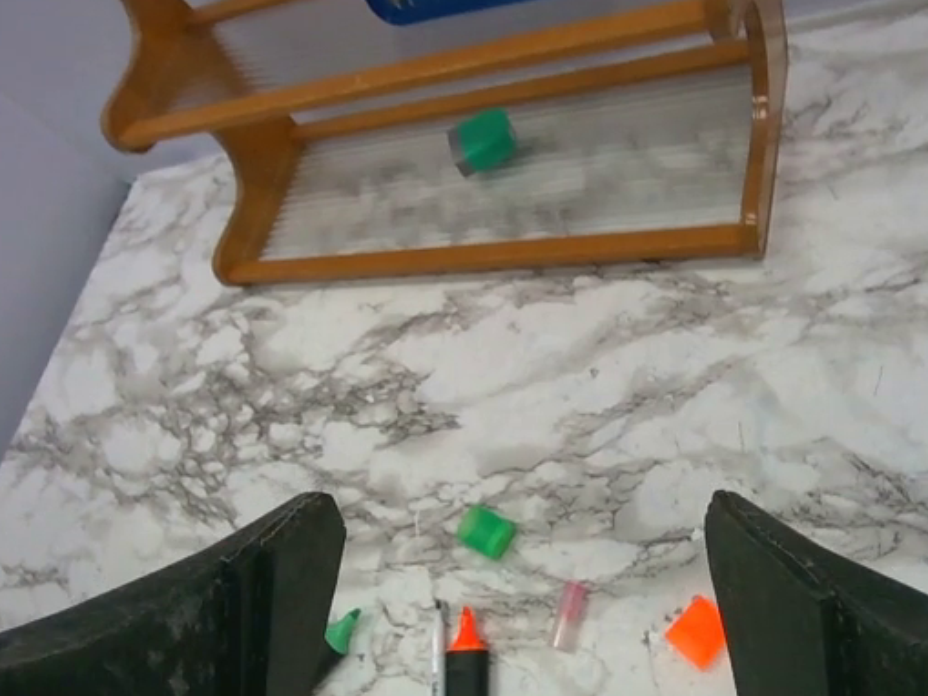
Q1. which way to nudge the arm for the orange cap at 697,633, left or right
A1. Right.

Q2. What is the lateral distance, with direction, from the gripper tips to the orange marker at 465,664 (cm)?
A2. 4.2 centimetres left.

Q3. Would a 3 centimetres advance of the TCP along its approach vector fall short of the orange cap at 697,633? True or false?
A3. True.

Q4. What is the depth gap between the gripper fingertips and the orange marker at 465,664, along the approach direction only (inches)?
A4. 3.1 inches.

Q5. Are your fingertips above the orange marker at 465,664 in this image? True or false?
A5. True.

